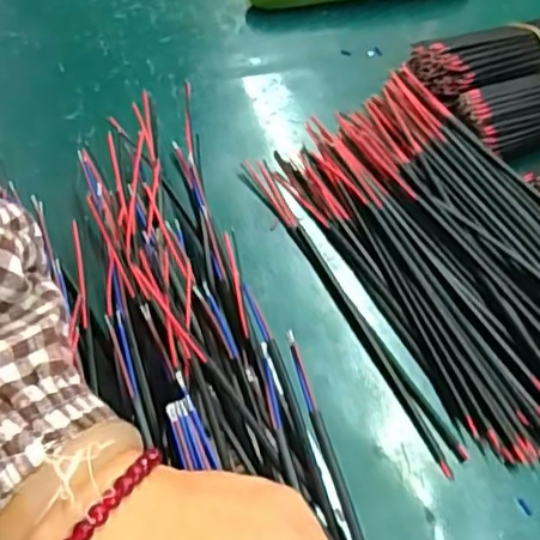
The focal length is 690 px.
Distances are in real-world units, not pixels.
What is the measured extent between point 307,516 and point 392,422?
103 millimetres

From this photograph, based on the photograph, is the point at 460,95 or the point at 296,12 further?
the point at 296,12

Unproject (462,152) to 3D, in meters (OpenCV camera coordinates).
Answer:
(0.111, -0.069, 0.395)

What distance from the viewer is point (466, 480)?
1.084ft

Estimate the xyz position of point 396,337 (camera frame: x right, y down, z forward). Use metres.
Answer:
(0.065, 0.033, 0.364)

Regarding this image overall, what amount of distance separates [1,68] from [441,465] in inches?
13.42

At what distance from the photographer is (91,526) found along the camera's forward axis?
0.208 metres

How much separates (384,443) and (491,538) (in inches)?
2.27

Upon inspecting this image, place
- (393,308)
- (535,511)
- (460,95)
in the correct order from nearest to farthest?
(535,511), (393,308), (460,95)

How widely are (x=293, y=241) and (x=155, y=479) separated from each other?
18.2 cm

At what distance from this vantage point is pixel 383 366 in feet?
1.168

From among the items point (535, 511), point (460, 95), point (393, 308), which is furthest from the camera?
point (460, 95)

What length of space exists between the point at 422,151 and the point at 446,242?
0.199 ft

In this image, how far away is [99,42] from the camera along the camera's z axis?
0.440 meters

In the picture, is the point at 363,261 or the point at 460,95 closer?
the point at 363,261

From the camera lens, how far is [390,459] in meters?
0.332

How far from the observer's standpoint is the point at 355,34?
0.471 metres

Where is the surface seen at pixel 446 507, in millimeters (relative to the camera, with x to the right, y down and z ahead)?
(78, 103, 324)

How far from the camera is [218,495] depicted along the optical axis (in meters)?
0.242

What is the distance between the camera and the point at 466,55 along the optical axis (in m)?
0.419

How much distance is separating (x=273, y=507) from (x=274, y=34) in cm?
33.2

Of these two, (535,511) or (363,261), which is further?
(363,261)

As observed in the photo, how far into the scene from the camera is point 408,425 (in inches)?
13.42
